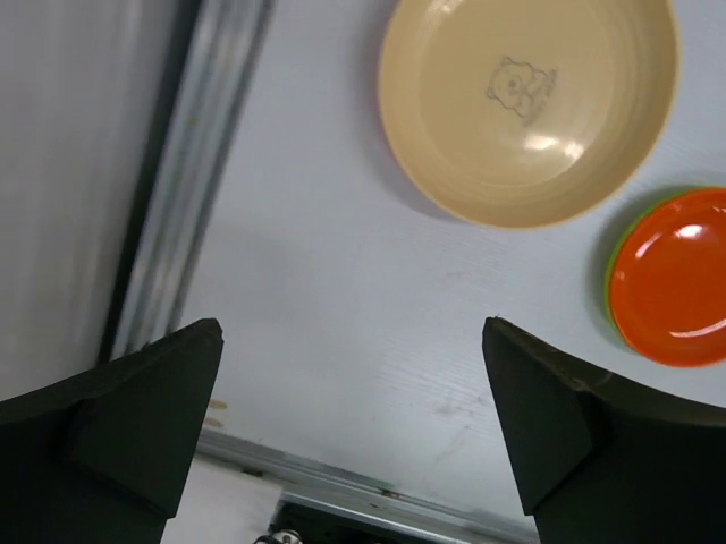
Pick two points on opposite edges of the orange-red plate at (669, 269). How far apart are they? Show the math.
Physical size: about 13.9 cm
Edges: (667, 202), (667, 364)
Size in pixels = 364 - 202 = 162 px
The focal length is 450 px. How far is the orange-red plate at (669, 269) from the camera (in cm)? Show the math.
Depth = focal length * physical size / size in pixels = 450 * 13.9 / 162 = 38.6 cm
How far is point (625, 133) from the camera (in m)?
0.33
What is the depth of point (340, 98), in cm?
33.7
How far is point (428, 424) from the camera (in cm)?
40.9
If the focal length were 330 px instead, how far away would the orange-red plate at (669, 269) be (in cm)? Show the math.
Depth = focal length * physical size / size in pixels = 330 * 13.9 / 162 = 28.3 cm
